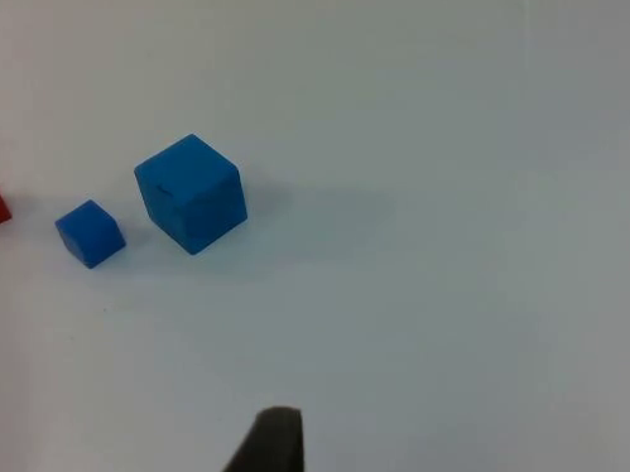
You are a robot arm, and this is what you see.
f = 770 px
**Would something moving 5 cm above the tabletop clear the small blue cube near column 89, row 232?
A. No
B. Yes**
B.

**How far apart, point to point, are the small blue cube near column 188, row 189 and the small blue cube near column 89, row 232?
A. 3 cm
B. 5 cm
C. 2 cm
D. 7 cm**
D.

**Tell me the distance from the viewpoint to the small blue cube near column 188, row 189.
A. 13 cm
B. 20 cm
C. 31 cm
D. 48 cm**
D.

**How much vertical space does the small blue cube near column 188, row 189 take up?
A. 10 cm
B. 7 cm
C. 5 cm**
C.

